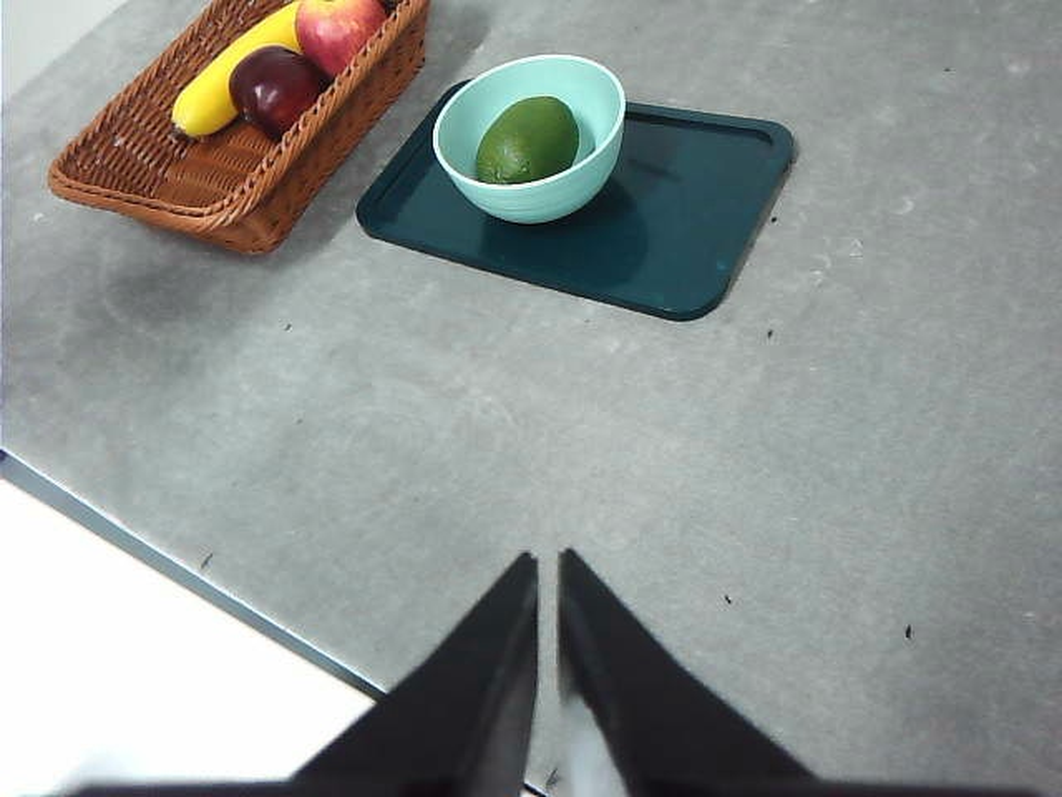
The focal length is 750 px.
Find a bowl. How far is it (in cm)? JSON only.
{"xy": [550, 198], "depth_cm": 43.5}
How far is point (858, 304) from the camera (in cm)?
40.9
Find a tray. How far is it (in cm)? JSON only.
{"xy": [697, 233], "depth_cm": 45.4}
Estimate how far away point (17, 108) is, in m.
0.72
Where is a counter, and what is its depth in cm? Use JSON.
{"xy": [498, 432], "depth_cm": 41.2}
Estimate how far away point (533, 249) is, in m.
0.48
